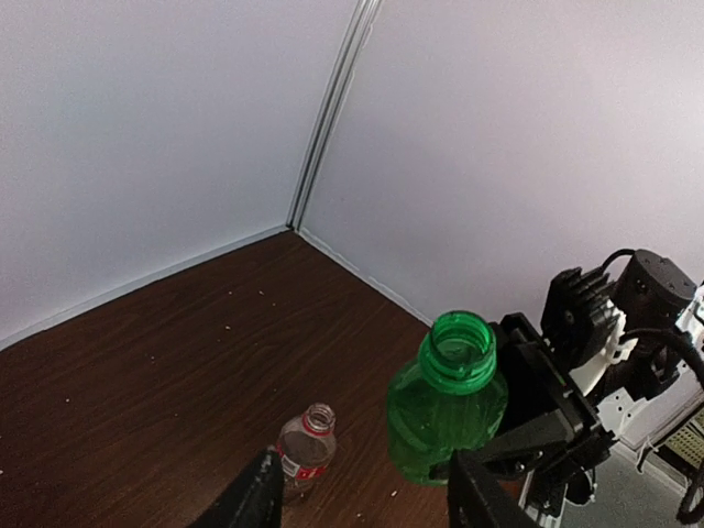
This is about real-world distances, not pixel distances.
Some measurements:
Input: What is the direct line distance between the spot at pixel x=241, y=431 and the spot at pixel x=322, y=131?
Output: 642 mm
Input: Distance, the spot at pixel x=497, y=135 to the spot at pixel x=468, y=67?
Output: 143 mm
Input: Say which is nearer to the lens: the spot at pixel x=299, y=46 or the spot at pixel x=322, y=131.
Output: the spot at pixel x=299, y=46
